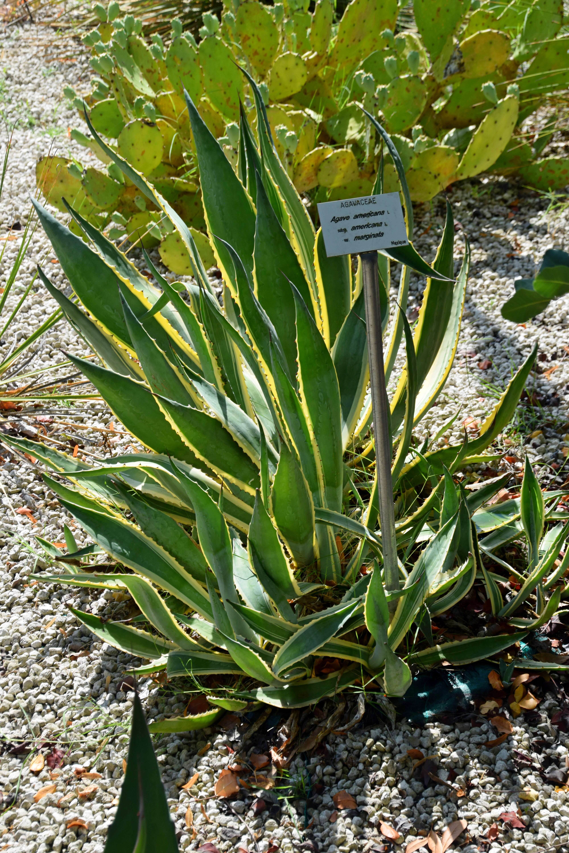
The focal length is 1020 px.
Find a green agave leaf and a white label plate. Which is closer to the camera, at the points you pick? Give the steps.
Green agave leaf: at (132, 547), depth: about 145.5 cm
White label plate: at (362, 224), depth: about 126.8 cm
Depths: 126.8 < 145.5
Answer: white label plate
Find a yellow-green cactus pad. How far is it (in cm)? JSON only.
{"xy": [490, 138], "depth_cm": 216.0}
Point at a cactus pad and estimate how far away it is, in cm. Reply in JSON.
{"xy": [221, 77], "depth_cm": 224.7}
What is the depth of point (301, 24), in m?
2.420
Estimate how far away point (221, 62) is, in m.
2.227
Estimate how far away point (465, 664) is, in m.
1.463
